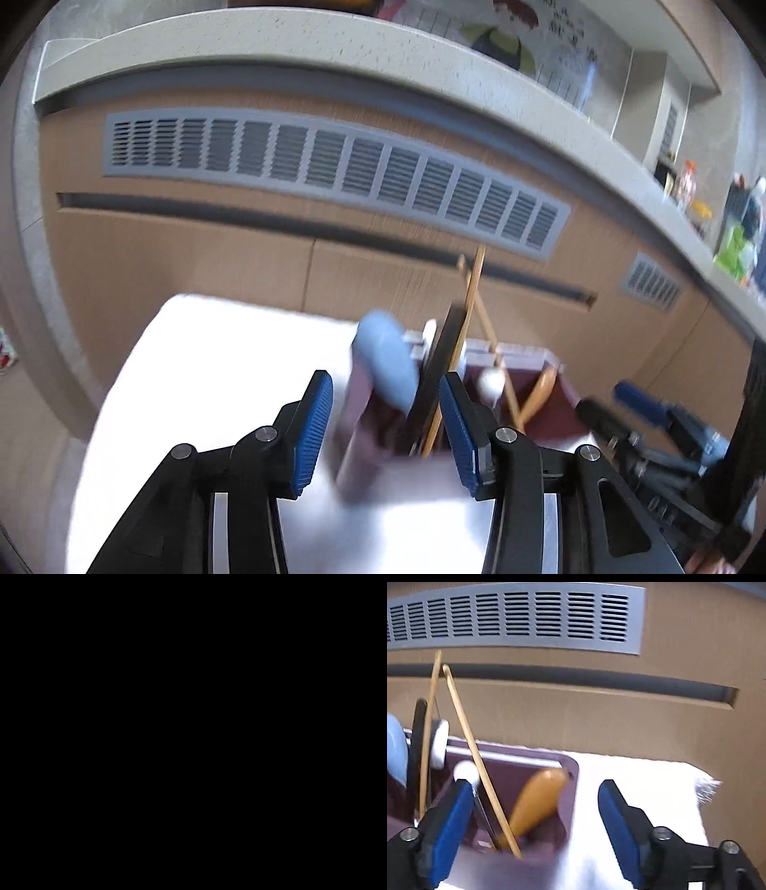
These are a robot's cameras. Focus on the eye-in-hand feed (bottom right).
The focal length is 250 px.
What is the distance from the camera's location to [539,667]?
311 mm

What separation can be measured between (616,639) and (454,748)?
8.25 inches

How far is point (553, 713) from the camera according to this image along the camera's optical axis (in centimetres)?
34.0

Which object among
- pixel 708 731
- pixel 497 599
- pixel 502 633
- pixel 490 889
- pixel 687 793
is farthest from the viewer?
pixel 708 731

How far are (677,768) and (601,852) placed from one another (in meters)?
0.18

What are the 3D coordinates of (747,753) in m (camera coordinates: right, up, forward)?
(0.284, -0.033, 0.345)

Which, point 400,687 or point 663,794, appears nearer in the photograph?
point 663,794

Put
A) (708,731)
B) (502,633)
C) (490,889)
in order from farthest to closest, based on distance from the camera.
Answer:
(708,731) > (502,633) > (490,889)

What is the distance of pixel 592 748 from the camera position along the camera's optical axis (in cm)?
36.5

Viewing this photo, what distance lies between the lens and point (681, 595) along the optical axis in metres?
0.24

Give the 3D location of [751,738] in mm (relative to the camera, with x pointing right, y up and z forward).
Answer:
(278, -10, 330)

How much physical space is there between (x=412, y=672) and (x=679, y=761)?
1.436 feet

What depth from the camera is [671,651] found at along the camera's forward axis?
0.28 metres

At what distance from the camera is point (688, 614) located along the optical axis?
24.9 cm

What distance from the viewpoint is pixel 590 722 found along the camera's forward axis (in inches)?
13.44

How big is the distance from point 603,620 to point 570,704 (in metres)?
0.12

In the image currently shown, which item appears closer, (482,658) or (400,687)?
(482,658)

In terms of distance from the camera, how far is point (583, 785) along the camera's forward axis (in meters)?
0.31

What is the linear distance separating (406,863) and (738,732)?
40.3 cm

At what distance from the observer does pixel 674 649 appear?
276 millimetres

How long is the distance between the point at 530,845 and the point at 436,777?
11.3 centimetres

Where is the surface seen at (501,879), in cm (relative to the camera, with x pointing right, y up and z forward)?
(-4.6, -9.8, 14.6)

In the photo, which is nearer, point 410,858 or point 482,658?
point 410,858
